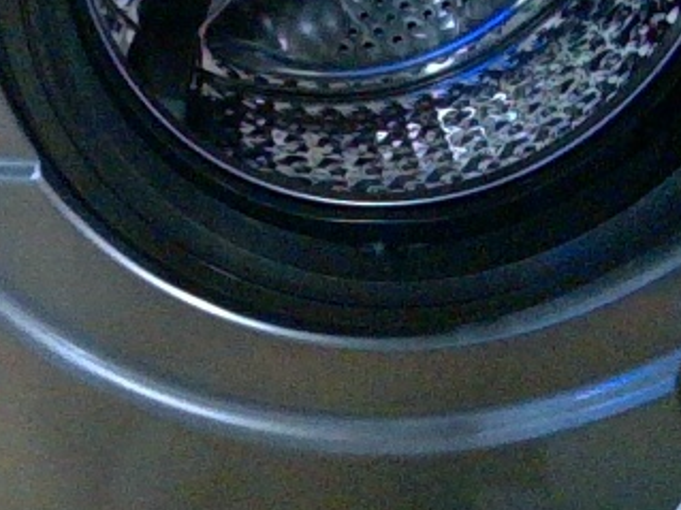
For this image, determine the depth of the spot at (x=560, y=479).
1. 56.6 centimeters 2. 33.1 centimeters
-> 1
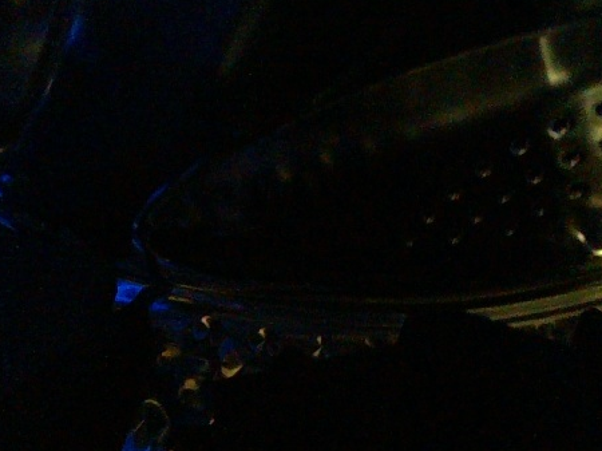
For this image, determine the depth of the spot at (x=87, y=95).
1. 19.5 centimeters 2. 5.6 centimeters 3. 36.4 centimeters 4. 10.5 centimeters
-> 1
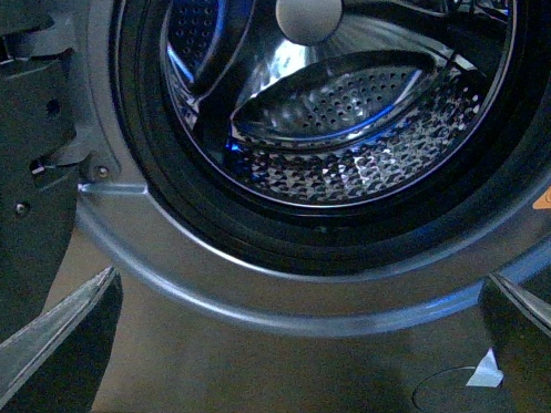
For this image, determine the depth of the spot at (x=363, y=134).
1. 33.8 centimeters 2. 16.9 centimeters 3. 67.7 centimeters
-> 3
